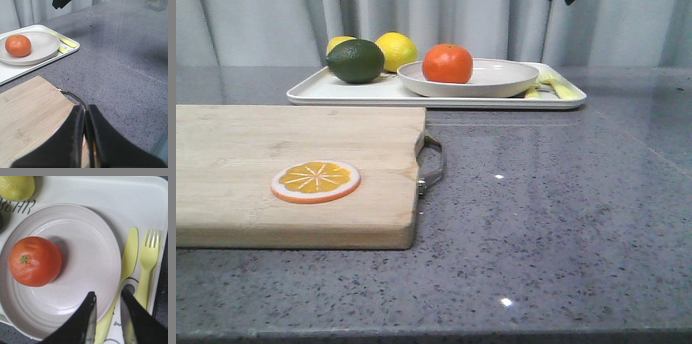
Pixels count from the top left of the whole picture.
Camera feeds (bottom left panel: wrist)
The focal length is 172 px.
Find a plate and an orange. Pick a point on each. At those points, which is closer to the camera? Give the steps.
Plate: pixel (83, 270), depth ~ 26.5 cm
Orange: pixel (34, 261), depth ~ 22.0 cm
Compare the depths: 22.0 < 26.5
Answer: orange
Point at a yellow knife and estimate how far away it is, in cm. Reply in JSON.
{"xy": [127, 263], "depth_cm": 24.9}
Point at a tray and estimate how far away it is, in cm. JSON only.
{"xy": [143, 197], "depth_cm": 26.6}
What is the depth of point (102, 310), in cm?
23.4
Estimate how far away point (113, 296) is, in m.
0.228
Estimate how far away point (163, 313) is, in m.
0.231
